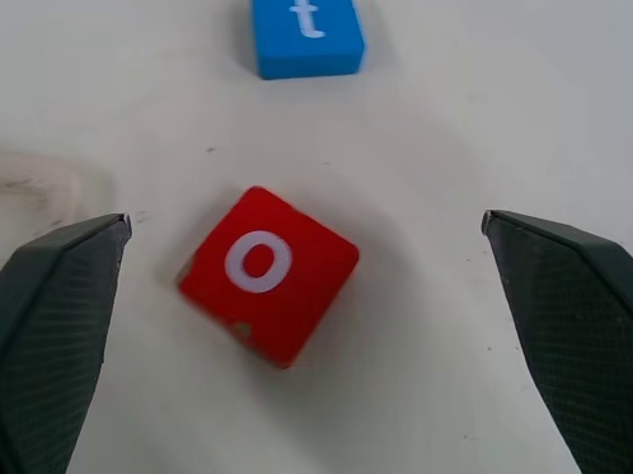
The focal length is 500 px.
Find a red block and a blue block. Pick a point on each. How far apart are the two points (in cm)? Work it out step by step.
Red block: at (270, 270), depth ≈ 12.1 cm
Blue block: at (306, 22), depth ≈ 15.4 cm
Offset across the image ≈ 7.2 cm
Depth offset = 15.4 − 12.1 = 3.3 cm
Total distance = √(offset across the image² + depth offset²) = √(7.2² + 3.3²) = 7.9 cm
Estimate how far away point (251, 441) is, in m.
0.112
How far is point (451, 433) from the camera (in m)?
0.113
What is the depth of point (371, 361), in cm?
11.9
